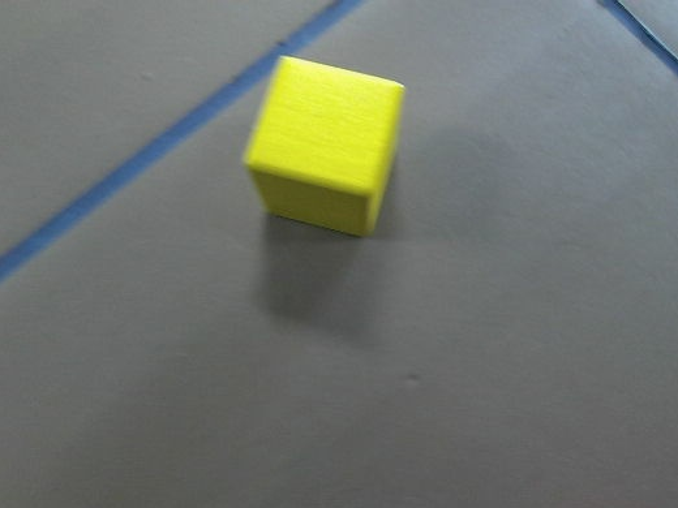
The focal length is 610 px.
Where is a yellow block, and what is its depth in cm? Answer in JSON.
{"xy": [320, 150], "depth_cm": 23.5}
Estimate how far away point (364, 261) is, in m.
0.282
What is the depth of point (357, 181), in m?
0.234
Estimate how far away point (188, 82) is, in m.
0.298
